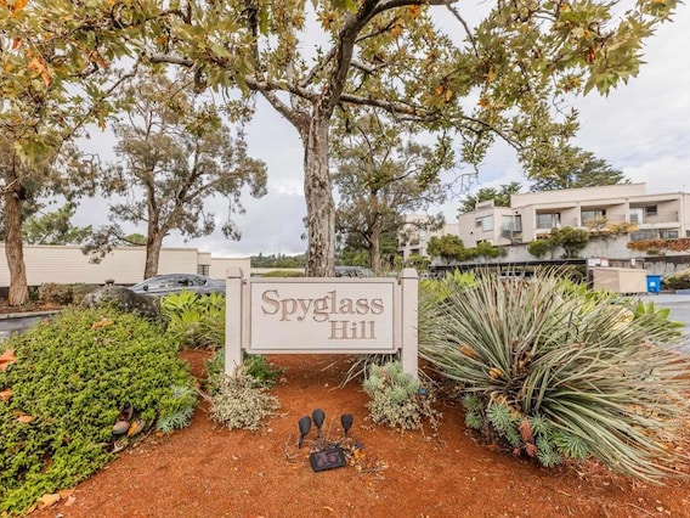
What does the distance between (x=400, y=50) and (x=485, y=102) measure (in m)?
2.13

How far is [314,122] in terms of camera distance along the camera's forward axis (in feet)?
15.5

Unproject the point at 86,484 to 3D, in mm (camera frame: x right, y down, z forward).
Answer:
(-1578, 1376, 1957)

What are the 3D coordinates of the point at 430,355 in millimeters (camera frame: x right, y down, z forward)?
(822, 938, 3288)

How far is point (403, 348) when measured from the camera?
124 inches

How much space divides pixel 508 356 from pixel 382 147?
6.28 meters

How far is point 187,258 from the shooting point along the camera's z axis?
23.6 metres

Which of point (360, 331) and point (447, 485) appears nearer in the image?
point (447, 485)

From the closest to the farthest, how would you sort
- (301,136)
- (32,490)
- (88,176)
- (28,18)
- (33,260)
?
(32,490), (28,18), (301,136), (88,176), (33,260)

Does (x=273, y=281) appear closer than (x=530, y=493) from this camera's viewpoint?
No

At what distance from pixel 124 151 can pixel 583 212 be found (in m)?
34.8

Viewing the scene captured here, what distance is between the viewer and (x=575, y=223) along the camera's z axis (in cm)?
3035

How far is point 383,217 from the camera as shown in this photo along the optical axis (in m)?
21.0

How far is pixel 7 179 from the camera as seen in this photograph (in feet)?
38.3

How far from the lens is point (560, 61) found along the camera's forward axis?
297 cm

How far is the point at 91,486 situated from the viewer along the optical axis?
6.36 ft

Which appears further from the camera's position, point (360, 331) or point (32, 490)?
point (360, 331)

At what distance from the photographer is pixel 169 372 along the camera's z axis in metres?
2.72

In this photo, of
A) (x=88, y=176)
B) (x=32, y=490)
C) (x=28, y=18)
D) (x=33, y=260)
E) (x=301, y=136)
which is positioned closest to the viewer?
(x=32, y=490)

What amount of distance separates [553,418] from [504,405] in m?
0.30

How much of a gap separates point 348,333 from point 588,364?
1.80 metres

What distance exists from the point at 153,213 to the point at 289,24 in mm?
12654

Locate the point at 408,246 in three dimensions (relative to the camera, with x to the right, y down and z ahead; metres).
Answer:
(8.45, -1.69, 45.42)
